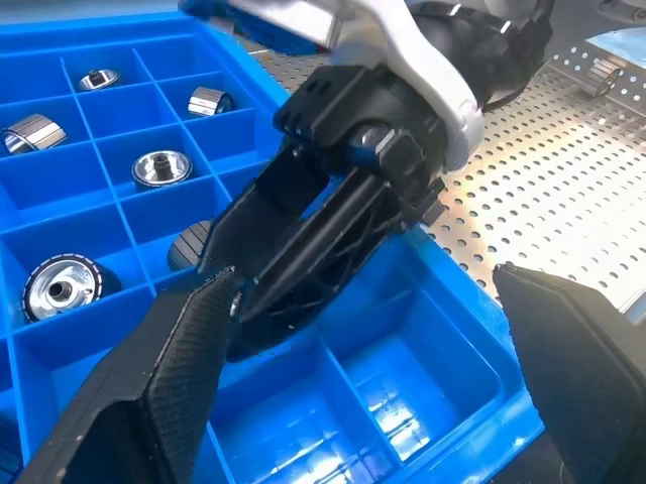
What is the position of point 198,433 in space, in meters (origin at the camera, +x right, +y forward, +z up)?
(-0.025, 0.077, -0.038)

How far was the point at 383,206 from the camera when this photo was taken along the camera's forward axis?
123 millimetres

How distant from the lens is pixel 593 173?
0.36 metres

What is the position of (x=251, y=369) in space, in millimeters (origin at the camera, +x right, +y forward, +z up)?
(-28, 157, -50)

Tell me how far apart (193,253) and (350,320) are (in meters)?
0.08

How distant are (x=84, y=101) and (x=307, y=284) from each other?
237 millimetres

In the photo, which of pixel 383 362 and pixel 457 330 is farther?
pixel 383 362

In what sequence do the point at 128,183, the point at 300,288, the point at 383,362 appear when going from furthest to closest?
the point at 128,183
the point at 383,362
the point at 300,288

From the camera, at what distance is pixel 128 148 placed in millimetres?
241

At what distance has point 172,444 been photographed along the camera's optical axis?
2.58 inches

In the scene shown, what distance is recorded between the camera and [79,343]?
16.9 cm

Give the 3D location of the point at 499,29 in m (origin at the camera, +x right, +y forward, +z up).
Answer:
(0.060, 0.132, 0.073)

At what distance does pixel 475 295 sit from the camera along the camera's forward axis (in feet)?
0.55

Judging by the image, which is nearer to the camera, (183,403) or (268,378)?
(183,403)

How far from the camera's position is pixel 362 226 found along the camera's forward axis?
121 mm

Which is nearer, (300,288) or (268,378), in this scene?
(300,288)

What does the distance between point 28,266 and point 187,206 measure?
83 millimetres

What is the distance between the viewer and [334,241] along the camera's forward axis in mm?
117

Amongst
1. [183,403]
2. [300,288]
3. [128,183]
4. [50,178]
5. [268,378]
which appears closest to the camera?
[183,403]

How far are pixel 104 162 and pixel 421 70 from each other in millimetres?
199

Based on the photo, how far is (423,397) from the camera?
18.8 cm

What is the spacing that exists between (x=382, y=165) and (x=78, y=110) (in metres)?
0.24

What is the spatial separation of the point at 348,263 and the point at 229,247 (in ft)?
0.20
